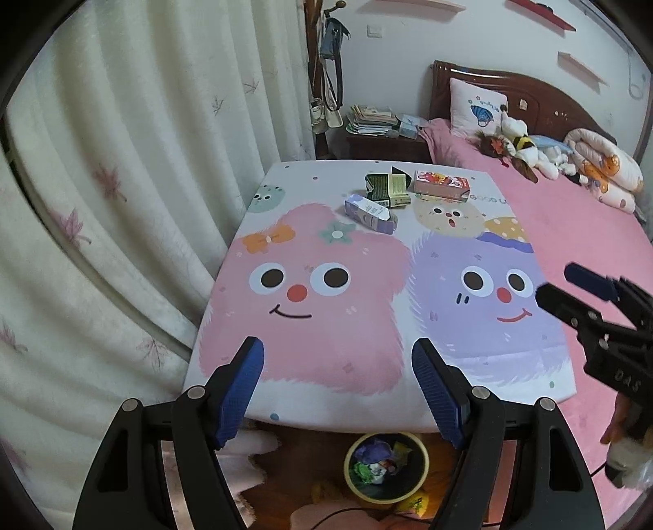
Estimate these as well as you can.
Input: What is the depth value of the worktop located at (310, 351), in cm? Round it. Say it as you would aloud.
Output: Thirty-nine centimetres
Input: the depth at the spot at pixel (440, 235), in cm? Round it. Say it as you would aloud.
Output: Fifty-one centimetres
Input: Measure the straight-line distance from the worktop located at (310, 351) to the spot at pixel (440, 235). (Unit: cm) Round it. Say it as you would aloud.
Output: Thirty-six centimetres
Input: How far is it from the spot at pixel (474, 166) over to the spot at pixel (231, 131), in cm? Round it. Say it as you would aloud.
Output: Ninety-nine centimetres
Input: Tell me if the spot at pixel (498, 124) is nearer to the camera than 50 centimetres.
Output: No
